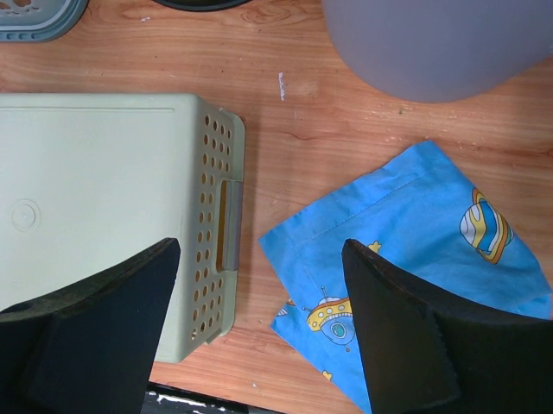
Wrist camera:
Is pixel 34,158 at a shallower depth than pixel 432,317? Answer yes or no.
No.
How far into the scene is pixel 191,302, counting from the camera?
240 mm.
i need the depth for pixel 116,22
335 mm.
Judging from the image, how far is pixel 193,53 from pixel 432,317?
323 mm.
